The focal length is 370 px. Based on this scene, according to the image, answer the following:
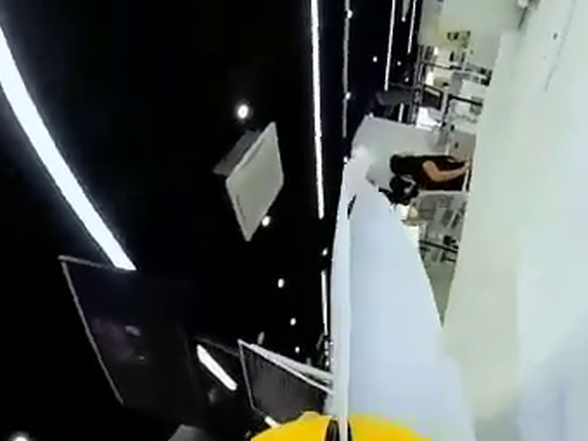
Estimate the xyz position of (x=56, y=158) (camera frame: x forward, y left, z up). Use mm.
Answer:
(1573, 1235, 343)

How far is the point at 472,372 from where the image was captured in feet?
1.010

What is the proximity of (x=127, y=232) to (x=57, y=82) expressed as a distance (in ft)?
4.183

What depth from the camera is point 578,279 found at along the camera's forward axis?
0.508 ft

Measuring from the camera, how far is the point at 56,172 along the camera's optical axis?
1596mm

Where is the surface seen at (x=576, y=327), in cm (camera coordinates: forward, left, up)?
(14.0, -14.5, -5.3)

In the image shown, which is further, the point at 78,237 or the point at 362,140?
the point at 362,140

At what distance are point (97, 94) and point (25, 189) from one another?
0.750m

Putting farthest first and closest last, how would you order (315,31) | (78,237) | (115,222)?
(315,31), (115,222), (78,237)

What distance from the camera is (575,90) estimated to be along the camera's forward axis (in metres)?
0.213

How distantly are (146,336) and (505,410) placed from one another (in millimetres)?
810

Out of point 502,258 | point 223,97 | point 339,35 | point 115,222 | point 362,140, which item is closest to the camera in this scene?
point 502,258

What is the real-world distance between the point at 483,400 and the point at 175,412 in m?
0.993

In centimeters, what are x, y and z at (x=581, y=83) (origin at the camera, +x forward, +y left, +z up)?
(20.0, -21.5, 11.3)

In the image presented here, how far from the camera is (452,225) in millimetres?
3747

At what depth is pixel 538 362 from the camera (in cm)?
17.1

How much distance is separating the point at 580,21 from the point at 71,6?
2.360 meters

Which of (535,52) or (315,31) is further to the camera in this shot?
(315,31)

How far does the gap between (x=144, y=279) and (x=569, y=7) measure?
2.702 feet

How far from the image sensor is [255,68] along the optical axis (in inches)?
134.19

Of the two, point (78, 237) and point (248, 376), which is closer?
point (248, 376)

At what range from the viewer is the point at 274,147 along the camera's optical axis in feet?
12.195

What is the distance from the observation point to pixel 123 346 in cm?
84.8
